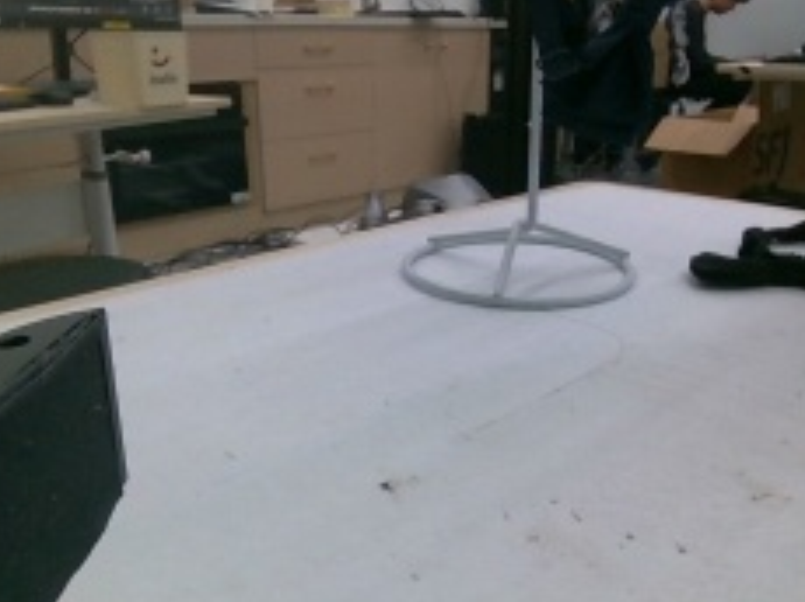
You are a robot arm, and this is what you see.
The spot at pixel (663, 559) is 0.0 centimetres above the work surface.
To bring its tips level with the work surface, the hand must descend 9.1 centimetres.
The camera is 13.6 centimetres above the work surface.
